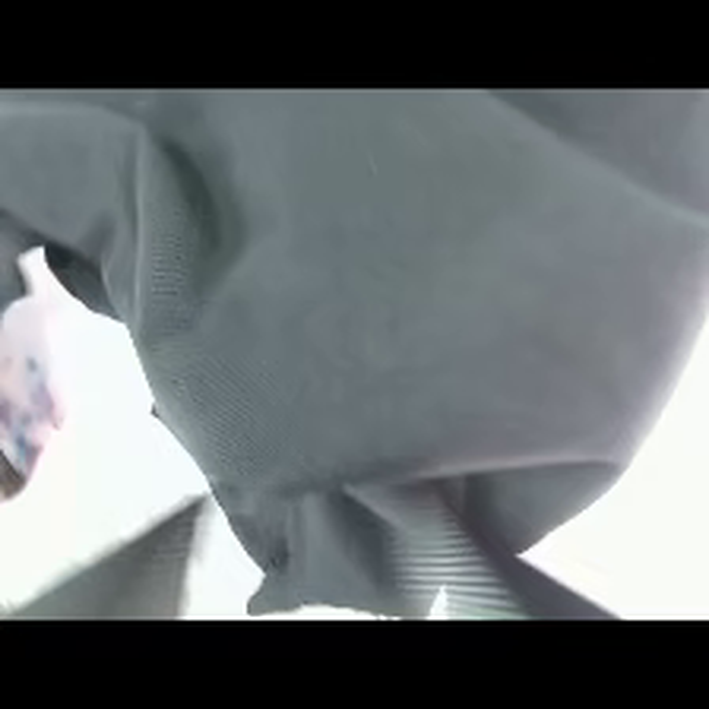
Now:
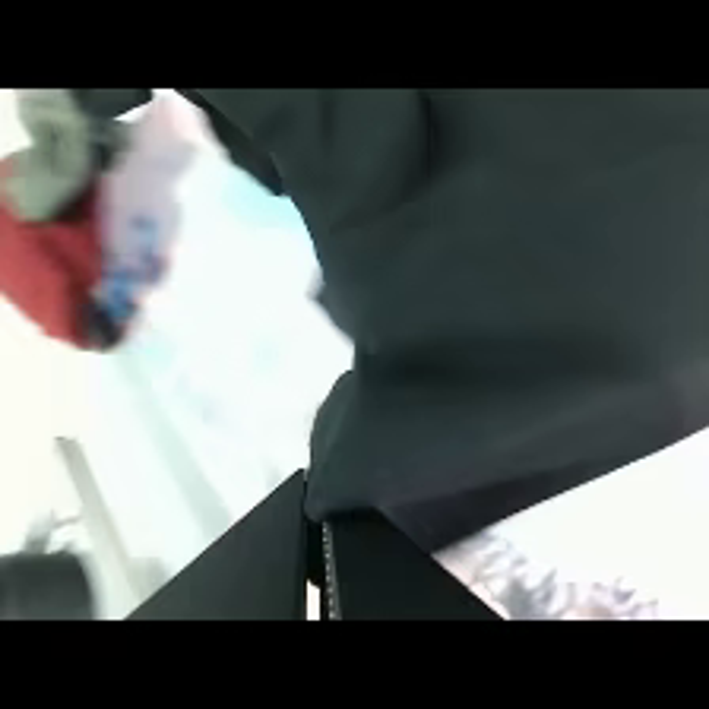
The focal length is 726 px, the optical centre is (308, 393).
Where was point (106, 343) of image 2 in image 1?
[4, 493]
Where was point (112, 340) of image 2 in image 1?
[9, 488]
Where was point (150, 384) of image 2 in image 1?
[45, 523]
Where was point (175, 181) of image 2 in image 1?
[37, 315]
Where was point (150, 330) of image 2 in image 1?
[38, 468]
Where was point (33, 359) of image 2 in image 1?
out of view
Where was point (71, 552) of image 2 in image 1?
out of view
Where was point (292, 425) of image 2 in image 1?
hidden
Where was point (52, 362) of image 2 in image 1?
out of view
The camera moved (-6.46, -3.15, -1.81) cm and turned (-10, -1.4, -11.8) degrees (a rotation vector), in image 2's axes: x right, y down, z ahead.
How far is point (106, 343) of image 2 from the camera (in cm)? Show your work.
Match in image 1: (4, 493)
Lens distortion: small
With the camera's turn undone = (4, 493) rotated by (10, 1.4, 11.8) degrees = (24, 305)
Parallax in x = 24 − 106 = -82 px
Pixels from centre = 24 − 308 = -284 px
Depth = (focal length × move right − pixels from centre × move ahead) / parallax = (726 × (-6.46) − (-284) × (-1.81)) / (-82) = (-4689.96 − 514.04) / (-82) = -5204 / (-82) = 63.5 cm
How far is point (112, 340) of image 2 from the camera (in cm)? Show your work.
Match in image 1: (9, 488)
Lens distortion: small
With the camera's turn undone = (9, 488) rotated by (10, 1.4, 11.8) degrees = (30, 301)
Parallax in x = 30 − 112 = -82 px
Pixels from centre = 30 − 308 = -278 px
Depth = (focal length × move right − pixels from centre × move ahead) / parallax = (726 × (-6.46) − (-278) × (-1.81)) / (-82) = (-4689.96 − 503.18) / (-82) = -5193.14 / (-82) = 63.3 cm
